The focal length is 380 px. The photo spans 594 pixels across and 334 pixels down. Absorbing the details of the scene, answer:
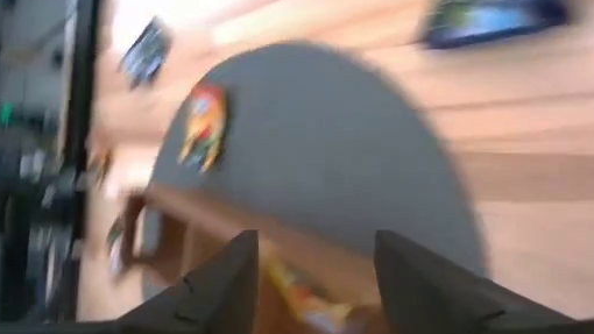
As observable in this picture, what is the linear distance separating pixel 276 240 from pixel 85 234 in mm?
471

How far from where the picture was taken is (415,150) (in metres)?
0.210

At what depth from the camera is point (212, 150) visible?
33.6cm

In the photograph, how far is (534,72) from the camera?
17.6 cm

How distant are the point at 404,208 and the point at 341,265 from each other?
0.047 meters

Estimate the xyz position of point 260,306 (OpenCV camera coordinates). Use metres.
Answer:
(-0.023, 0.086, 0.228)

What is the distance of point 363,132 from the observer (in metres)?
0.234

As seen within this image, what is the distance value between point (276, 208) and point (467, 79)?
0.153 metres

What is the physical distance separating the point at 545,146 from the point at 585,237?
0.042 m

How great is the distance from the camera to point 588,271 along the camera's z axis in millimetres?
155

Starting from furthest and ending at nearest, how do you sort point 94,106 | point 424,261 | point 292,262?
1. point 94,106
2. point 292,262
3. point 424,261

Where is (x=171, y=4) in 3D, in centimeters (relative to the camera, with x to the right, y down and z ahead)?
(-14.2, -18.5, 42.9)

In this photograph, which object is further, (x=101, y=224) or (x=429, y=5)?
(x=101, y=224)

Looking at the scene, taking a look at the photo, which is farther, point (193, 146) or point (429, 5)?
point (193, 146)

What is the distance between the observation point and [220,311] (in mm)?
62

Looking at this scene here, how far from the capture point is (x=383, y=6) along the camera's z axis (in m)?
0.235

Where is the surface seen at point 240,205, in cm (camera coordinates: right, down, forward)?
(-4.7, 3.2, 31.2)

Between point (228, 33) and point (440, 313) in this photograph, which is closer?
point (440, 313)

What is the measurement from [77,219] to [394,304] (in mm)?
616

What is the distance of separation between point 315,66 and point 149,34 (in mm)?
278

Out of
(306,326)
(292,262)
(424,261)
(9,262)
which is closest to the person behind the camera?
(424,261)

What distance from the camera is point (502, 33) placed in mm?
172

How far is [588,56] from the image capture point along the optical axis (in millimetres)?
163
